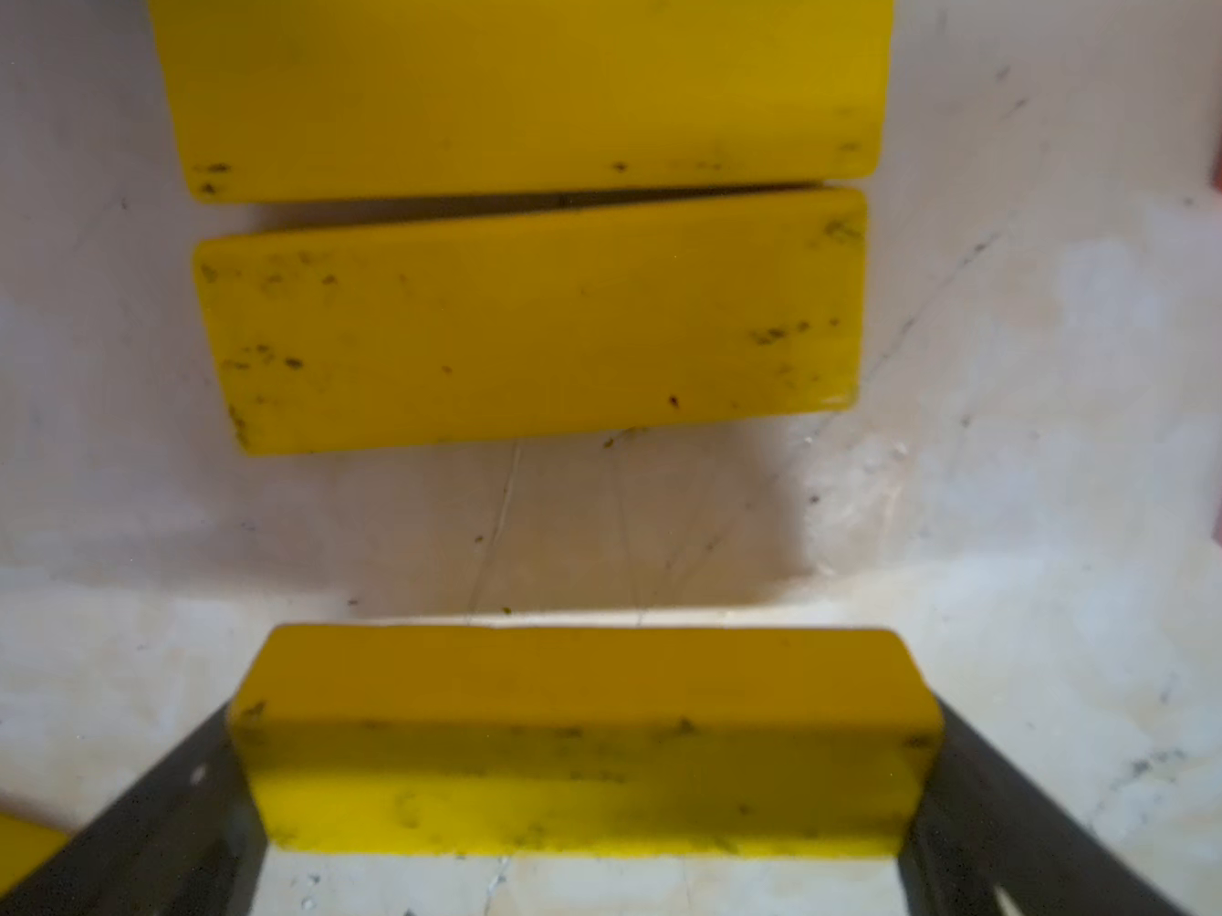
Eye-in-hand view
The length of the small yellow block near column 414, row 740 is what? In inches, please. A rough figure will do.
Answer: 4 in
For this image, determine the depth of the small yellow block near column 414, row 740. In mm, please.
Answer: 78 mm
